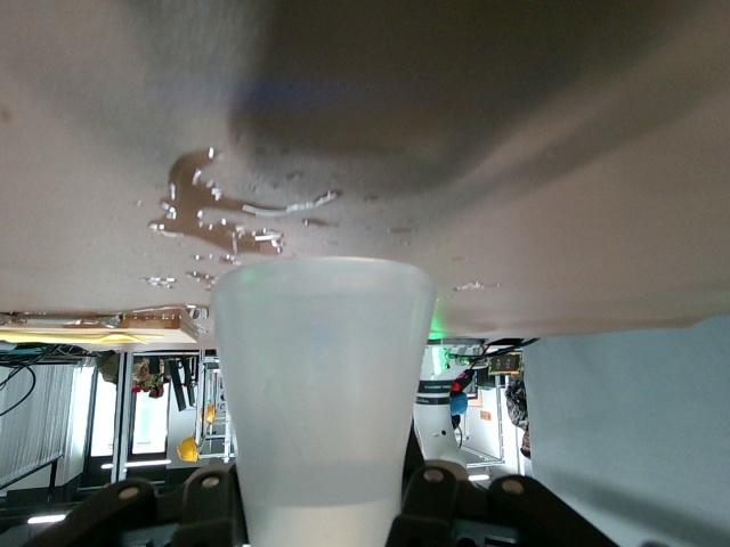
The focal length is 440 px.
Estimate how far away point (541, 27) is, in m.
0.078
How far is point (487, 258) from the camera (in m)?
0.253
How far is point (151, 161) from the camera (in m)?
0.125
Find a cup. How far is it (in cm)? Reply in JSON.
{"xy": [323, 336], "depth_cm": 10.8}
